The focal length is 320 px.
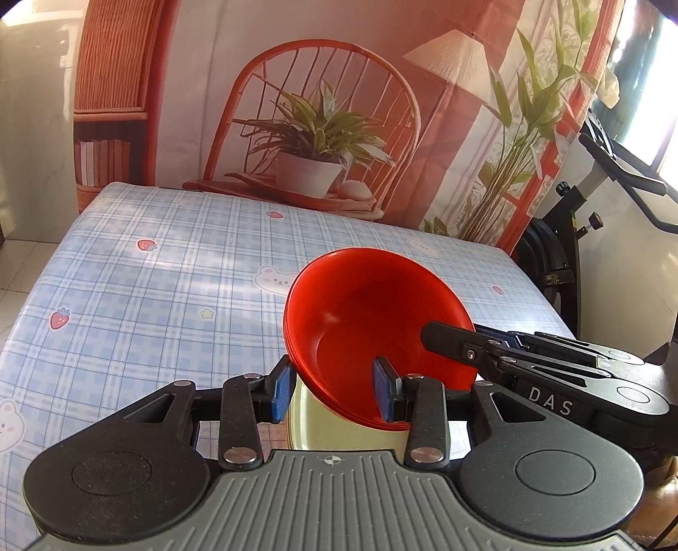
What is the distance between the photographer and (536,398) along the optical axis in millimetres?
111

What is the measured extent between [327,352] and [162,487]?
5.62 inches

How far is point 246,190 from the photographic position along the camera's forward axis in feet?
2.096

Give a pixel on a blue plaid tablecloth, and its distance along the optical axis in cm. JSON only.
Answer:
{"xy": [161, 296], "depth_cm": 32.3}

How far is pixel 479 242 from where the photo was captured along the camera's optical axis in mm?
886

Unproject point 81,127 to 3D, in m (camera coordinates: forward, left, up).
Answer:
(0.426, 0.506, 0.321)

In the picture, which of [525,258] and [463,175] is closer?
[463,175]

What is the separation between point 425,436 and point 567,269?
1.056 m

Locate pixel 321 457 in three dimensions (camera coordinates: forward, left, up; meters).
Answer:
(0.060, 0.002, -0.036)

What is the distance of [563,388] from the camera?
98mm

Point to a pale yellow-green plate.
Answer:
(334, 436)

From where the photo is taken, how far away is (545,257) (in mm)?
900

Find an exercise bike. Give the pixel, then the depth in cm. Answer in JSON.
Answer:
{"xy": [568, 237], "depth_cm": 82.1}

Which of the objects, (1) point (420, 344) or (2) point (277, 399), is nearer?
(2) point (277, 399)

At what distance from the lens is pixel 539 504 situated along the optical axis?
3.8cm

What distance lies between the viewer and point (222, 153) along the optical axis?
1.876 ft

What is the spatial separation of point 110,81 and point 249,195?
0.400 metres

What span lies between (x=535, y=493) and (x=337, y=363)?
14.5 centimetres

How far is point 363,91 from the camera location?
53.7 cm

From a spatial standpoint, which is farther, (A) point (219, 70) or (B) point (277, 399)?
(A) point (219, 70)
